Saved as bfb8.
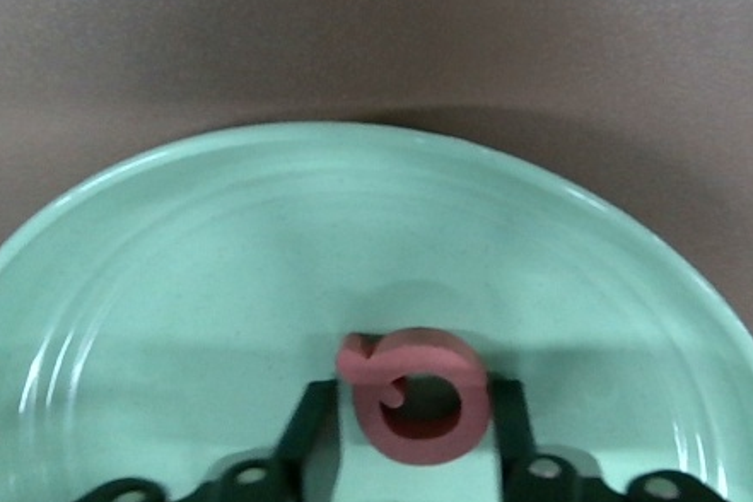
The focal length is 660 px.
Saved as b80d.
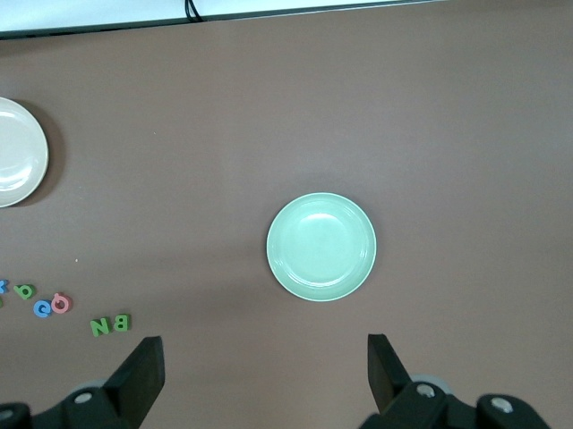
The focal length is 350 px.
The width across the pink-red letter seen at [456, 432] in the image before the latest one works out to 3 cm.
